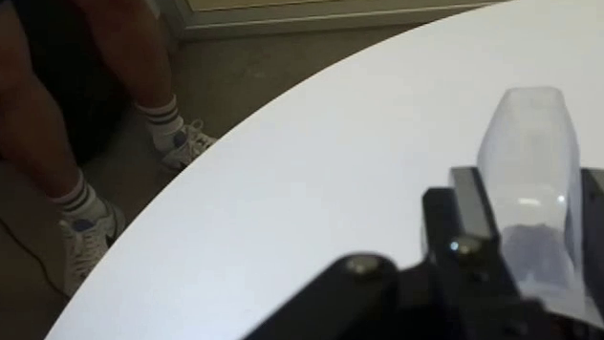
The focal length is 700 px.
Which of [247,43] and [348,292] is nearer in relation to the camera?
[348,292]

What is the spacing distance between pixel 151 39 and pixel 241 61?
406 millimetres

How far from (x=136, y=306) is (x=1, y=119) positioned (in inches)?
33.30

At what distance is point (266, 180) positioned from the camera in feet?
1.969

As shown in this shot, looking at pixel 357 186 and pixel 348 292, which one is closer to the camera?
pixel 348 292

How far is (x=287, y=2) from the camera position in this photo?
1893 mm

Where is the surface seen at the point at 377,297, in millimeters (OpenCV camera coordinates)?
(12, 21, 113)

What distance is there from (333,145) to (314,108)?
5.0 centimetres

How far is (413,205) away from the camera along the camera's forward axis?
1.770 feet

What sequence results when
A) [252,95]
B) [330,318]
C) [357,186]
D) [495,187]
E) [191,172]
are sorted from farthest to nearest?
1. [252,95]
2. [191,172]
3. [357,186]
4. [495,187]
5. [330,318]

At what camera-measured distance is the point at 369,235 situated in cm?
53.6

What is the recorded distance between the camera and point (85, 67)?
167.9 centimetres

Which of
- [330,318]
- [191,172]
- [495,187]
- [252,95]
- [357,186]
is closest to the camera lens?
[330,318]

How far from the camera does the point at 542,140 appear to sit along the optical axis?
0.171 metres

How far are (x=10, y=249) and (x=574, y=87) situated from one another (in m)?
1.465

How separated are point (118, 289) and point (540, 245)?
0.472m

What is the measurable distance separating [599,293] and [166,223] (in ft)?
1.627

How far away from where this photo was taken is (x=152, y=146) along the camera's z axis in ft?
5.762

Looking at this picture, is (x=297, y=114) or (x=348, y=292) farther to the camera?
(x=297, y=114)

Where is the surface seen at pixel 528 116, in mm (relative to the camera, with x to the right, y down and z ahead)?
(60, -14, 178)

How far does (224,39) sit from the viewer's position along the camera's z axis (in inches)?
77.18

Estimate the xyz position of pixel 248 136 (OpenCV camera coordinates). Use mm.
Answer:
(-47, -31, 638)

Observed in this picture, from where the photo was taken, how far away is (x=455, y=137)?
0.568 m
